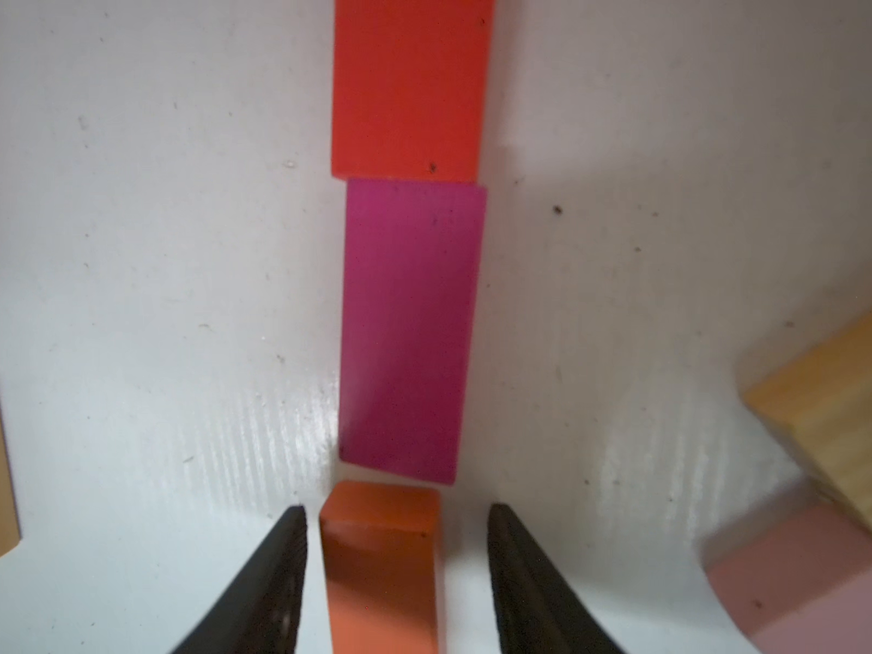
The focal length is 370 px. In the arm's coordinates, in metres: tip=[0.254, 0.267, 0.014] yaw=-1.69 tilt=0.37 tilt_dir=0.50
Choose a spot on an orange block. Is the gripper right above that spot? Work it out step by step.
Orange block: pixel (379, 567)
Spot straight below the gripper: (394, 531)
Offset right in the image ≈ -0.003 m
Offset up in the image ≈ -0.004 m
Image right, in the arm's axes = (cos(yaw), sin(yaw)) = (cos(-1.69), sin(-1.69)) = (-0.119, -0.993)
Image up, in the arm's axes = (-sin(yaw), cos(yaw)) = (0.993, -0.119)
Move = offset right × image right + offset up × image up = -0.003 × (-0.119, -0.993) + (-0.004) × (0.993, -0.119) = (-0.004, 0.003) m
Goal = tip + move = (0.254, 0.267) + (-0.004, 0.003) = (0.250, 0.270) m
Length of the move = √((-0.004)² + 0.003²) = 0.005 m
Lined up (within 0.02 m)? 0.005 < 0.02, so yes
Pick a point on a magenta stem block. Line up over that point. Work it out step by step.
Magenta stem block: pixel (407, 328)
Spot straight below the gripper: (394, 531)
Offset right in the image ≈ 0.003 m
Offset up in the image ≈ 0.050 m
Image right, in the arm's axes = (cos(yaw), sin(yaw)) = (cos(-1.69), sin(-1.69)) = (-0.119, -0.993)
Image up, in the arm's axes = (-sin(yaw), cos(yaw)) = (0.993, -0.119)
Move = offset right × image right + offset up × image up = 0.003 × (-0.119, -0.993) + 0.050 × (0.993, -0.119) = (0.049, -0.009) m
Goal = tip + move = (0.254, 0.267) + (0.049, -0.009) = (0.303, 0.258) m
Length of the move = √(0.049² + (-0.009)²) = 0.050 m
Already lined up (within 0.02 m)? 0.050 ≥ 0.02, so no
